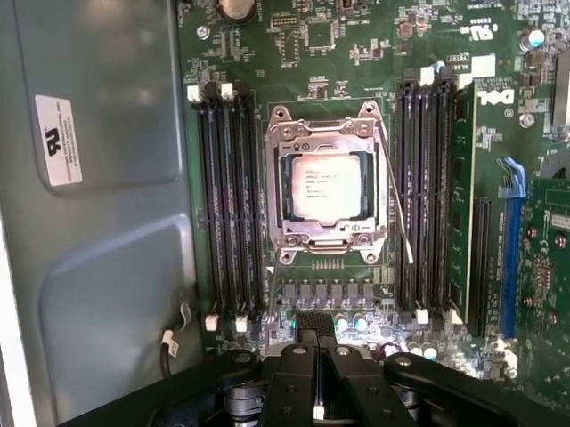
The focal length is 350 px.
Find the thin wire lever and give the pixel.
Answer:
[396,200]

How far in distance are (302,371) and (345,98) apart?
16.8cm

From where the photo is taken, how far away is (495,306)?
0.229m

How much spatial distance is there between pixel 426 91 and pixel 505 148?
0.062m

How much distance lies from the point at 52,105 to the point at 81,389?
0.106 m

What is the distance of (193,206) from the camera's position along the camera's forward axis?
0.770 ft

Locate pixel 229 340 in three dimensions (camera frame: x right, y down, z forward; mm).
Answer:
(-40, 87, 250)

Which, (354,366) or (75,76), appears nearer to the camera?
(354,366)

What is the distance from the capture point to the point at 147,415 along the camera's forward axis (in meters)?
0.080

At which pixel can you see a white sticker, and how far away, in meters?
[57,137], 0.121 meters

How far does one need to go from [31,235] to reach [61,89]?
5.2 cm

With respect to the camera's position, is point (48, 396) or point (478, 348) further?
point (478, 348)

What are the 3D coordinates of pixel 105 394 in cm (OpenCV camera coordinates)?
(-7.7, 7.6, 14.9)

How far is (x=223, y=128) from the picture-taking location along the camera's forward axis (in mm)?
222

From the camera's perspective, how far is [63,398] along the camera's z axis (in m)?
0.125

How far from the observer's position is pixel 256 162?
0.226m

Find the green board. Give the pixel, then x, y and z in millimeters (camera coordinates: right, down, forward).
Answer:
[338,54], at (32, -99, 213)

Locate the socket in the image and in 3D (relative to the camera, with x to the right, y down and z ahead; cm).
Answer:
(326,243), at (2.6, 1.7, 22.7)

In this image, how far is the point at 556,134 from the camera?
20.8cm

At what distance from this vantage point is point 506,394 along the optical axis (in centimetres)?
8.8

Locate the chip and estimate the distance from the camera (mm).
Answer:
[328,187], 218 mm

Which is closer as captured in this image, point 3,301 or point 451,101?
point 3,301
